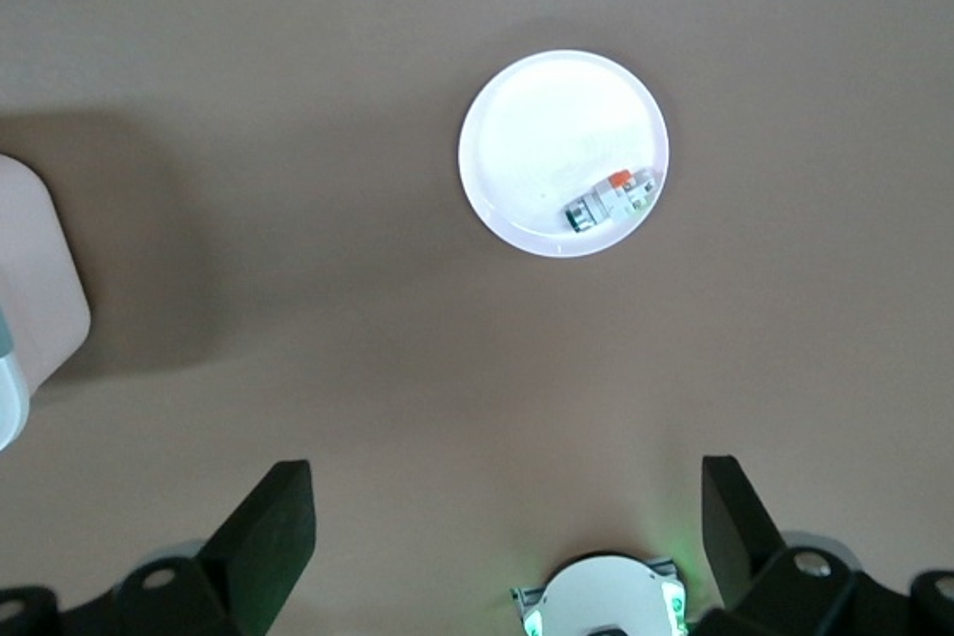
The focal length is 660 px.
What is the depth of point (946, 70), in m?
0.59
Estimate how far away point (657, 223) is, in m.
0.62
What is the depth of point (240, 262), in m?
0.61
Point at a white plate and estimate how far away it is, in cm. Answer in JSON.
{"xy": [565, 120], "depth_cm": 58.6}
